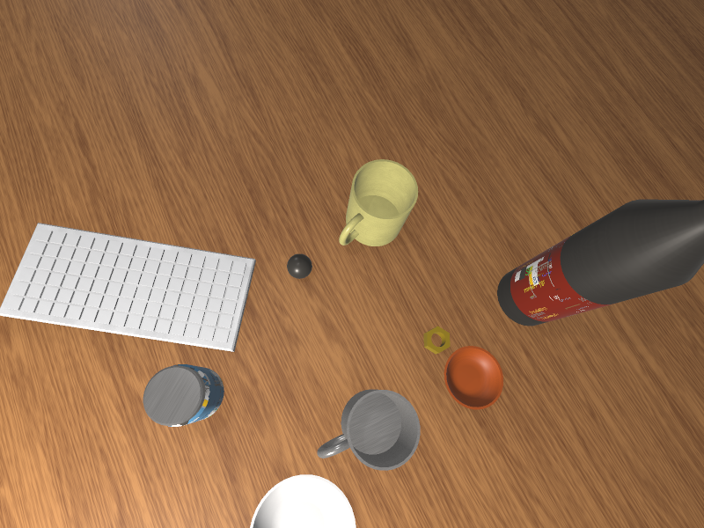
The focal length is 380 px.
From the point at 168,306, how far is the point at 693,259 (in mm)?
565

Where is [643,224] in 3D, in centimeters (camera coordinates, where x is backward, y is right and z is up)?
(-33.5, 25.6, 3.4)

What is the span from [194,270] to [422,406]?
36.2cm

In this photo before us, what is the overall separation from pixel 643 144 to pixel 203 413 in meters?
0.83

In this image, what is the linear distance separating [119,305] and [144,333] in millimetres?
51

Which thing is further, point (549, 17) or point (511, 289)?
point (549, 17)

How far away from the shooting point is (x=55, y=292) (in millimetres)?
499

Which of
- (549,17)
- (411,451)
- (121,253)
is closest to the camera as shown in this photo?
(411,451)

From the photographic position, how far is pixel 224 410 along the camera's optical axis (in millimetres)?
491

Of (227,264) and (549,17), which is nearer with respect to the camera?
(227,264)

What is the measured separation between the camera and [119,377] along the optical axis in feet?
1.61

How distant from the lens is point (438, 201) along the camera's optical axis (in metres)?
0.61

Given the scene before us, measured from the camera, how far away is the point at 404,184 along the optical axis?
0.54 metres

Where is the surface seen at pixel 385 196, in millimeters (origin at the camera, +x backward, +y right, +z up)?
(-598, 52, 105)

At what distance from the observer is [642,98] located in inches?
28.54

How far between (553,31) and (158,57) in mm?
742

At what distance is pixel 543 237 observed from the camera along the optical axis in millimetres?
613

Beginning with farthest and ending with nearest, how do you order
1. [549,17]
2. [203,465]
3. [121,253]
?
1. [549,17]
2. [121,253]
3. [203,465]

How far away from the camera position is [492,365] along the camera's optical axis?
0.53 m

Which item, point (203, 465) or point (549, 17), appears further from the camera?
point (549, 17)

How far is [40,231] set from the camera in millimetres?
521

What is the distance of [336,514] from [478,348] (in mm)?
274

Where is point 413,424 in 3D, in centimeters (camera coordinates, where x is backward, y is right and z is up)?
(-44.5, 7.1, -18.7)
